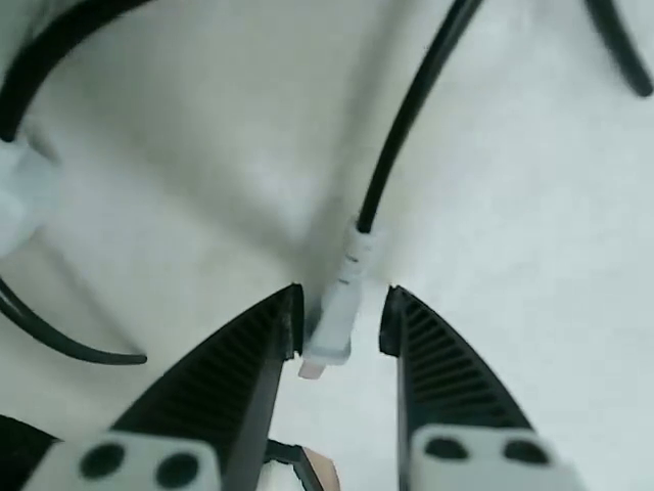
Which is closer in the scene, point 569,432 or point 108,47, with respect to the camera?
point 108,47

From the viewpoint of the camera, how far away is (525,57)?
0.09 meters

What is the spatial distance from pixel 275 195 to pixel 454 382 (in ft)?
0.21

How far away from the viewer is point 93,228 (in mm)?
137

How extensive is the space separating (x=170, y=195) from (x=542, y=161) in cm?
9.4

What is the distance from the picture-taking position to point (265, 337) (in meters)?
0.11

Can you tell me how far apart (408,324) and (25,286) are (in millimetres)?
130

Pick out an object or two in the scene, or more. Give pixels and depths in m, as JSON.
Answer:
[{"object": "plug", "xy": [329, 343], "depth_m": 0.132}]

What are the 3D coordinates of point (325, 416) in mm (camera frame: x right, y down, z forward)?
(-4, 69, 185)

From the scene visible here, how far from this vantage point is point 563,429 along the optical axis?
6.66 inches

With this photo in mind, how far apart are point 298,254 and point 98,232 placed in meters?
0.06

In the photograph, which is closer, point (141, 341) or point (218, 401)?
point (218, 401)

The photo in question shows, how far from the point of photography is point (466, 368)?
9.8 cm

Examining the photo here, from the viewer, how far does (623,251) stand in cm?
11.9

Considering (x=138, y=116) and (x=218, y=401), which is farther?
(x=138, y=116)

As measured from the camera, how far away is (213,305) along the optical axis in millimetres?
151

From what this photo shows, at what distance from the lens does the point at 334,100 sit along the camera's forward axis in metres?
0.10

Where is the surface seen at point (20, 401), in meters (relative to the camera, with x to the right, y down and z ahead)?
(-0.142, 0.070, 0.208)
